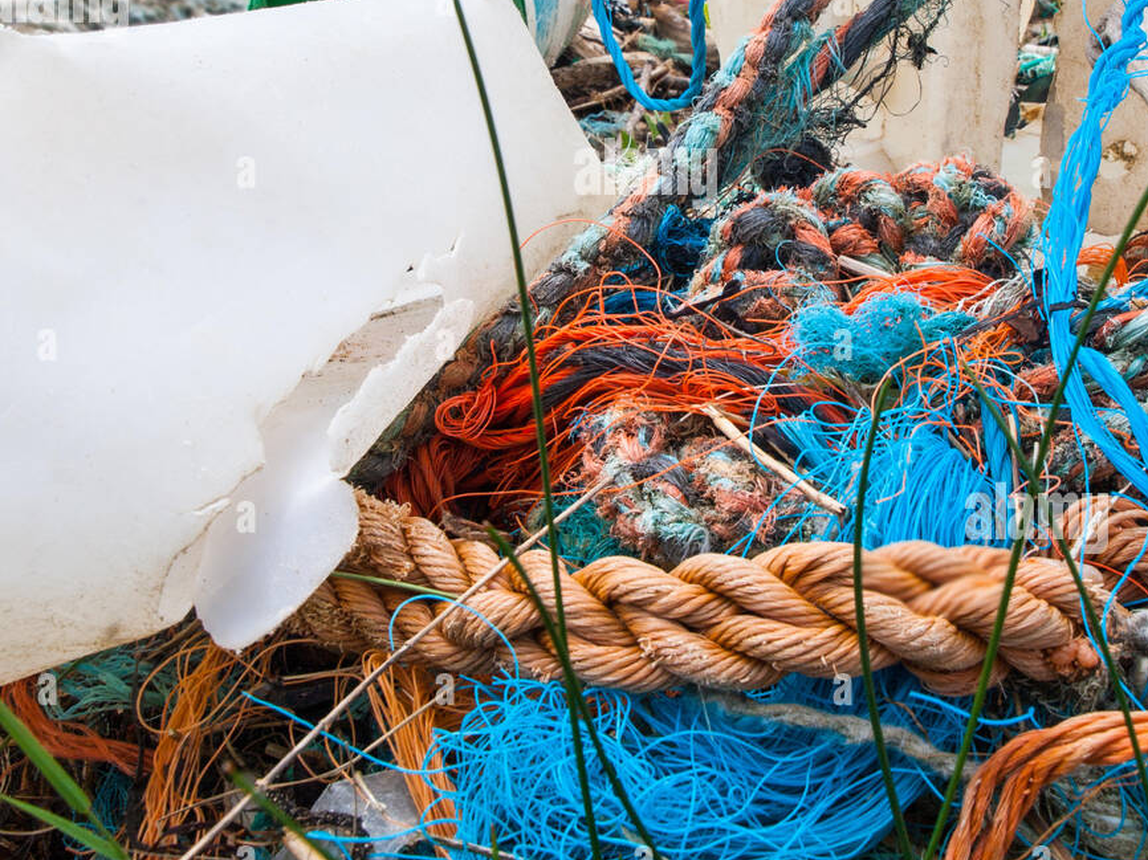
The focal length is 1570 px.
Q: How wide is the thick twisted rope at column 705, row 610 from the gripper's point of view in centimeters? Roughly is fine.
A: Maybe 5 cm.
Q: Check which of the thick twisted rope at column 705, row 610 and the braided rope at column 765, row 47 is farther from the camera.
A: I'd go with the braided rope.
